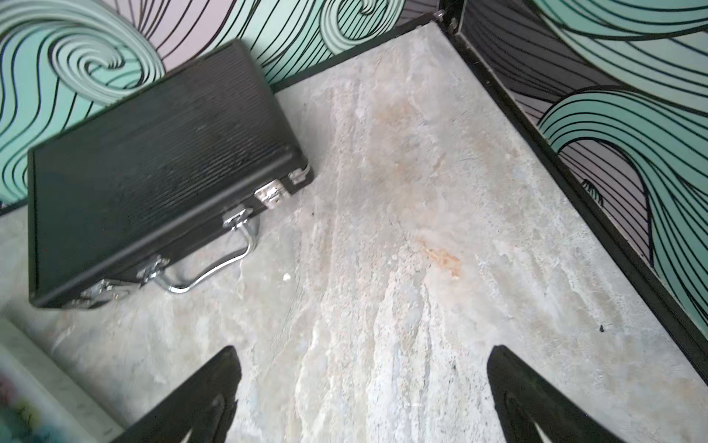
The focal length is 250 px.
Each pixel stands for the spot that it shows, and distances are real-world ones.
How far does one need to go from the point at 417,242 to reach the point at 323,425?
0.630 feet

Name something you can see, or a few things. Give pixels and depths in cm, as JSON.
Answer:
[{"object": "case", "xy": [154, 173], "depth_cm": 27.3}]

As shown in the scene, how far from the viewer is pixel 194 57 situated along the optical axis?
34.0 cm

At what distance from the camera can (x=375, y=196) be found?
304 mm

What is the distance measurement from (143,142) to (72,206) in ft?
0.312

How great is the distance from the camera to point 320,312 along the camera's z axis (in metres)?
0.268

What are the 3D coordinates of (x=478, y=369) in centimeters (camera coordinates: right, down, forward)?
(11.2, 13.3, 23.6)

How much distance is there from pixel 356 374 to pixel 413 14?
48.7 cm

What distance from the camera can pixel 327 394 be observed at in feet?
0.794

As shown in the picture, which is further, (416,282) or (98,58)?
(98,58)

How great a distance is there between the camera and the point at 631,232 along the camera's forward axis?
0.271m

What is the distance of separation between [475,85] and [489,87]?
2.0 cm

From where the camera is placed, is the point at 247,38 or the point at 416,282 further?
the point at 247,38

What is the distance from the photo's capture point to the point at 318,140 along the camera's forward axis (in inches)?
13.40

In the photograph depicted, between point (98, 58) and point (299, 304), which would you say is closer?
point (299, 304)

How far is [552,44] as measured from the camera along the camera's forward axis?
0.287 meters

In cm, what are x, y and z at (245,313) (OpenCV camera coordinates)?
(-12.7, 9.8, 27.6)

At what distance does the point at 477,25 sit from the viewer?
0.384 metres
